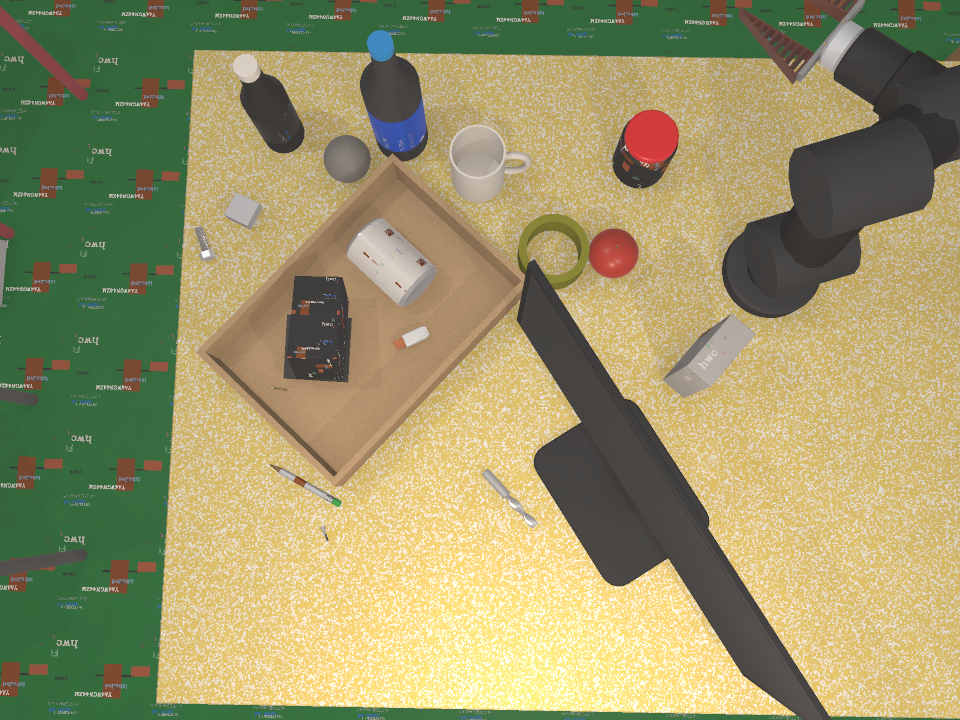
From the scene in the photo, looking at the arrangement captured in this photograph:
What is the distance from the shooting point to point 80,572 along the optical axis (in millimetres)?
2193

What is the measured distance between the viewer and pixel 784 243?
1179 mm

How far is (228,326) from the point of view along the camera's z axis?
129.4 cm

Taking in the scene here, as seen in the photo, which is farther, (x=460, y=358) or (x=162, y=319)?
(x=162, y=319)

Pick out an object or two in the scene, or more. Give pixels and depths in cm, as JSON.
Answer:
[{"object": "pencil", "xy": [307, 486], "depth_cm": 133.1}, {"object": "ball", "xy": [347, 158], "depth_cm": 133.3}]

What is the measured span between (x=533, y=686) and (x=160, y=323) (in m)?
1.37

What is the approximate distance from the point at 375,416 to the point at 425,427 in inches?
2.83

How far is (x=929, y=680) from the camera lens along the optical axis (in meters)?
1.30

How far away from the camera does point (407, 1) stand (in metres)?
2.37

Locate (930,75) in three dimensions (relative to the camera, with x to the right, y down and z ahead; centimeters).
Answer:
(49.0, -31.0, 104.6)

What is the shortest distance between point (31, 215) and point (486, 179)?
1.48 m

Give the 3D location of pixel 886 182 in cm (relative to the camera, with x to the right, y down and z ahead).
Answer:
(41.4, -18.1, 97.8)

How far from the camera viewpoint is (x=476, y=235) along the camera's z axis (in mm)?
1308

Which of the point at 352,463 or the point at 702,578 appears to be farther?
the point at 352,463

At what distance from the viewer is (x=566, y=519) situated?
1.32m

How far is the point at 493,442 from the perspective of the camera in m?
1.35

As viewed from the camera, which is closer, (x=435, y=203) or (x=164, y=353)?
(x=435, y=203)

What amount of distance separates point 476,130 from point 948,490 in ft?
2.69
